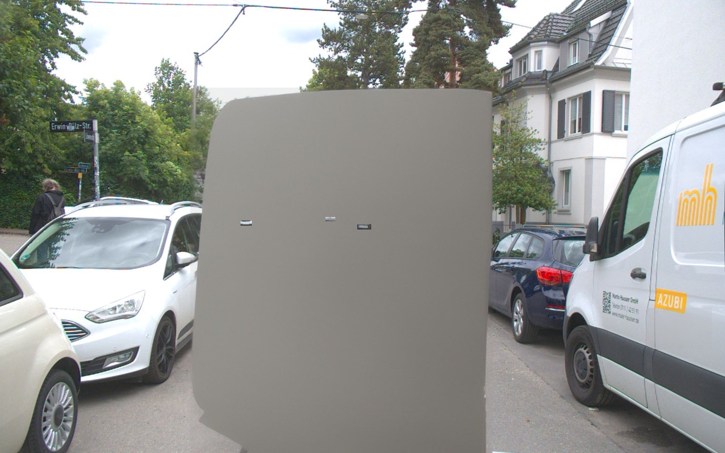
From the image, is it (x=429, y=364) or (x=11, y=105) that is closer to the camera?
(x=429, y=364)

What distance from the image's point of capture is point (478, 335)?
27.9 feet

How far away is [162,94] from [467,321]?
6221cm

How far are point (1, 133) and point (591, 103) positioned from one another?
24.0 meters

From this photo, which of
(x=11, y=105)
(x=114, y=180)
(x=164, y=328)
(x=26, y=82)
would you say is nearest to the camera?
(x=164, y=328)

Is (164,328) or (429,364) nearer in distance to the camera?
(164,328)

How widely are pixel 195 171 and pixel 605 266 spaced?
1146 inches

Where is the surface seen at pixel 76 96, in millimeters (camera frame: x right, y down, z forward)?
(-12636, -5188, 26363)

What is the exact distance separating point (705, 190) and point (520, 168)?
24.0 metres

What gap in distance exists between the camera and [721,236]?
3.47 metres

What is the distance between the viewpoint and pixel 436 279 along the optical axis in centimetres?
1577

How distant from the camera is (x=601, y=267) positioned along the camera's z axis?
5.16 m

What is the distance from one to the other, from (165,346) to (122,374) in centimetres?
62

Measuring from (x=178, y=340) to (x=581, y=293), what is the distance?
13.0 feet

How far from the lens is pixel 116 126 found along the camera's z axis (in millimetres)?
27134

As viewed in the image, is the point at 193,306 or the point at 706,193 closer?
the point at 706,193

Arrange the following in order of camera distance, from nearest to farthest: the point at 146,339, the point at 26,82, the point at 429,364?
the point at 146,339
the point at 429,364
the point at 26,82

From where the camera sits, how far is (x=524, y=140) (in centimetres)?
3178

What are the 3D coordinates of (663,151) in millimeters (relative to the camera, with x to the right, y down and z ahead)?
(2102, -487, 4340)

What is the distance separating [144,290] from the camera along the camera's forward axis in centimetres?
555

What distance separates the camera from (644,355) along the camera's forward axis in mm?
4288

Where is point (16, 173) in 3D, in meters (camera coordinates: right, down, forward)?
(-14.07, -1.86, 24.40)

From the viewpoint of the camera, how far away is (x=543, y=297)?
7.55 meters
